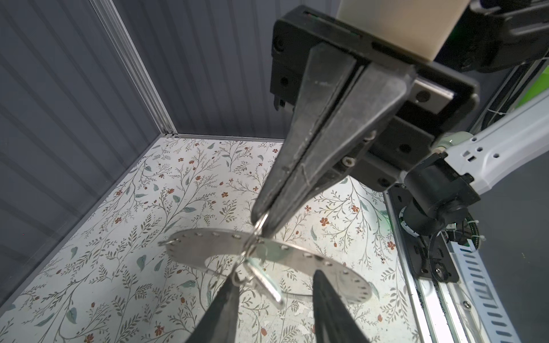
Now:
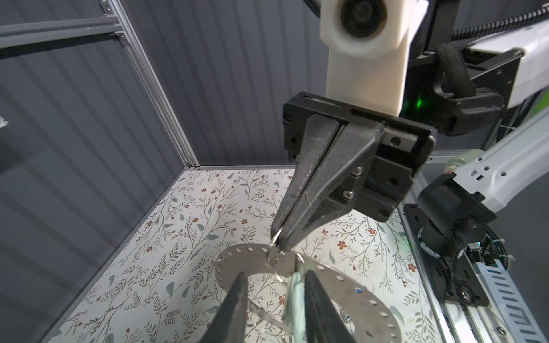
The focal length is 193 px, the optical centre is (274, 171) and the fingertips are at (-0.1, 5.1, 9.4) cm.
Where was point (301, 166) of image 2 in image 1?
[298, 124]
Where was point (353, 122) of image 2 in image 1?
[377, 63]
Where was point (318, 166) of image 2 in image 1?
[322, 126]
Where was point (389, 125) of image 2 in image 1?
[418, 71]
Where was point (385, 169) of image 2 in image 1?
[400, 133]
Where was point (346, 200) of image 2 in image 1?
[344, 167]
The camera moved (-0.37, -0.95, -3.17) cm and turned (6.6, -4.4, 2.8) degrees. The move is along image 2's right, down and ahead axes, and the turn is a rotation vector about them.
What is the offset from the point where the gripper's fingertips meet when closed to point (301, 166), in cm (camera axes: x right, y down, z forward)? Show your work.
Same point in image 1: (298, 124)
Lens distortion: small, but non-square pixels can throw off triangulation
Estimated depth ≈ 11.5 cm
Right of the camera = (x - centre x) * depth / focal length = (301 - 274) * 11.5 / 193 = 1.6 cm
Down from the camera = (y - centre y) * depth / focal length = (166 - 171) * 11.5 / 193 = -0.3 cm
From the fingertips = (right, down, depth) - fingertips = (1.6, -0.3, 11.5) - (-0.1, 5.1, 9.4) = (1.7, -5.4, 2.1) cm
Would closing now pinch that exact spot? no
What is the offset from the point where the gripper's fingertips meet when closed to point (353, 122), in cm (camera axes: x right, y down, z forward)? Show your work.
Same point in image 1: (377, 63)
Lens distortion: small
With the camera's turn undone = (377, 63) rotated by (-6.6, 4.4, -2.8) degrees = (385, 82)
Parallax in y = 82 - 122 = -40 px
Pixels from centre = 82 - 171 = -89 px
Depth = (focal length * move down - pixels from centre * move ahead) / parallax = (193 * (-0.95) - (-89) * (-3.17)) / (-40) = (-183.35 - 282.13) / (-40) = -465.48 / (-40) = 11.6 cm
Right of the camera ≈ 4.7 cm
Down from the camera ≈ -2.8 cm
From the fingertips = (right, down, depth) - fingertips = (4.7, -2.8, 11.6) - (-0.1, 5.1, 9.4) = (4.8, -7.9, 2.2) cm
Would closing now pinch that exact spot? no
